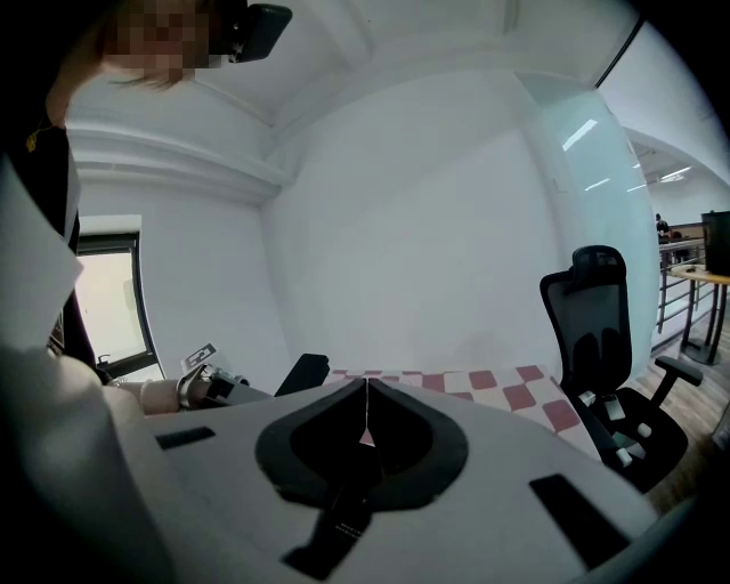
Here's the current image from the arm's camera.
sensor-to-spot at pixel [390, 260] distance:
104 cm
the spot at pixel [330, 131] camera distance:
106 cm
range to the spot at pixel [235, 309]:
118 cm
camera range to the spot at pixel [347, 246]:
114 cm
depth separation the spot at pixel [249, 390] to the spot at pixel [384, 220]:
86 cm
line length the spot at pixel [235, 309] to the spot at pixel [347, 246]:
101 cm
